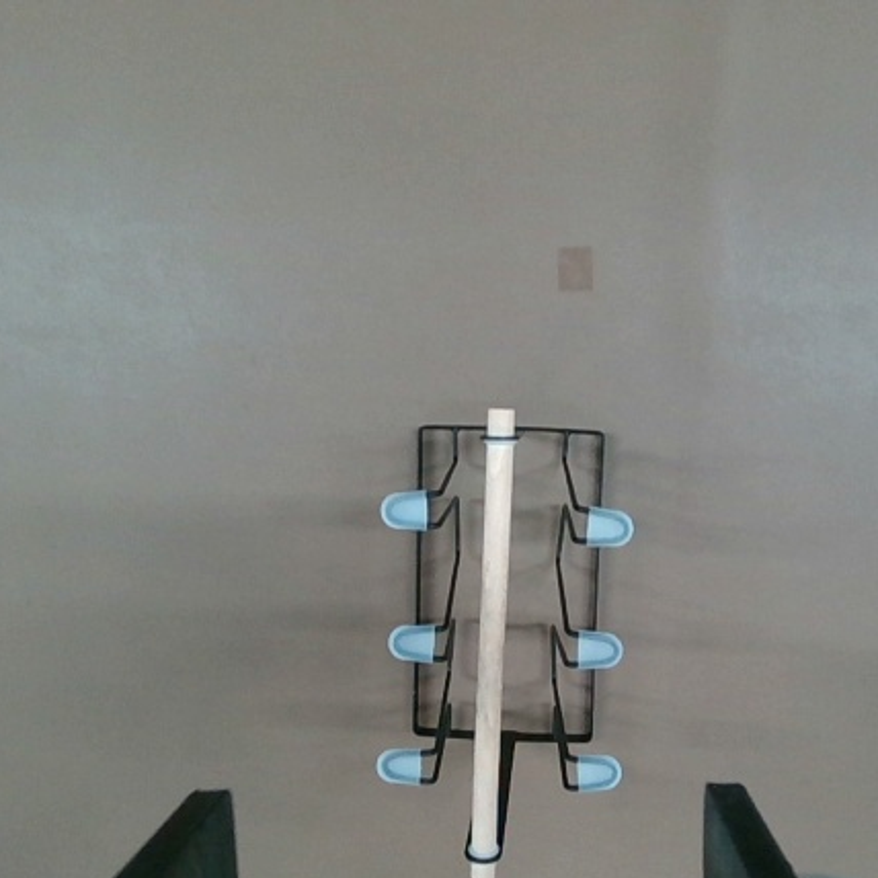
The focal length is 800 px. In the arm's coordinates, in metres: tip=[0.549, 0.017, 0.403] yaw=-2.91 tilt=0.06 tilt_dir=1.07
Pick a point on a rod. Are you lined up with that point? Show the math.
Rod: at (501, 429)
Going straight down, the gripper lands at: (533, 511)
Offset right in the picture ≈ -0.009 m
Offset up in the picture ≈ 0.066 m
Picture right, in the arm's axes = (cos(yaw), sin(yaw)) = (cos(-2.91), sin(-2.91)) = (-0.973, -0.230)
Picture up, in the arm's axes = (-sin(yaw), cos(yaw)) = (0.230, -0.973)
Move = offset right × picture right + offset up × picture up = -0.009 × (-0.973, -0.230) + 0.066 × (0.230, -0.973) = (0.024, -0.062) m
Target = tip + move = (0.549, 0.017) + (0.024, -0.062) = (0.573, -0.045) m
Distance to move = √(0.024² + (-0.062)²) = 0.066 m
Lined up (within 0.02 m)? 0.066 ≥ 0.02, so no
